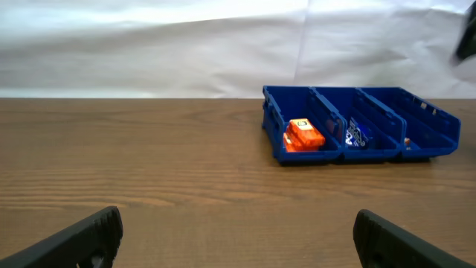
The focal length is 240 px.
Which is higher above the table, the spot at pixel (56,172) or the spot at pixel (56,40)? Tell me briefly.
The spot at pixel (56,40) is higher.
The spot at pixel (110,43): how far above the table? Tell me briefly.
Its height is 0.128 m.
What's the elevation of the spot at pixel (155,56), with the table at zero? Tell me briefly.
Its height is 0.102 m.
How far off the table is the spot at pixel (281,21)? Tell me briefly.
Its height is 0.185 m.
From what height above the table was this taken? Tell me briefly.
The camera is at 0.248 m.
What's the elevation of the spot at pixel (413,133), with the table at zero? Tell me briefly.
Its height is 0.027 m.
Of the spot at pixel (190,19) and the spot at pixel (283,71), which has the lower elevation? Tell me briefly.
It's the spot at pixel (283,71).
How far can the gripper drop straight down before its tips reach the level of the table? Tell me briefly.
I'd estimate 0.167 m.
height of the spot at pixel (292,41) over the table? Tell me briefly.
It's 0.143 m up.
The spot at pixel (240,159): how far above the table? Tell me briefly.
Its height is 0.000 m.
